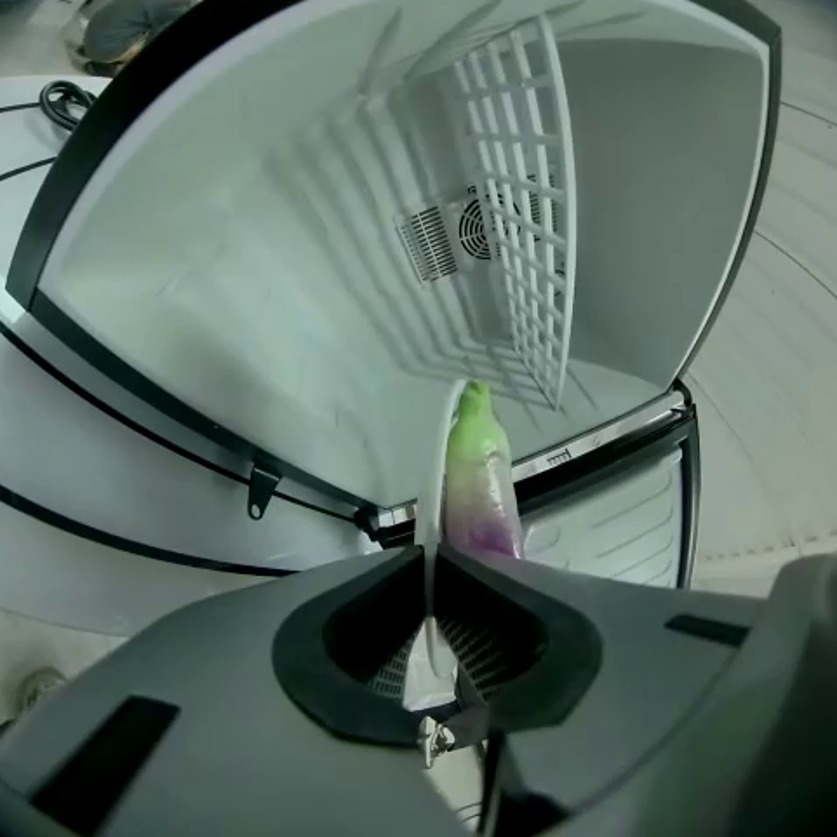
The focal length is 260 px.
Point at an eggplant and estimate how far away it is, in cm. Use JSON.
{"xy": [477, 482], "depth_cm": 11.1}
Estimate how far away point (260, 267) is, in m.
0.229
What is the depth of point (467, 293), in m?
0.348
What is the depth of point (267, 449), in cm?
18.2
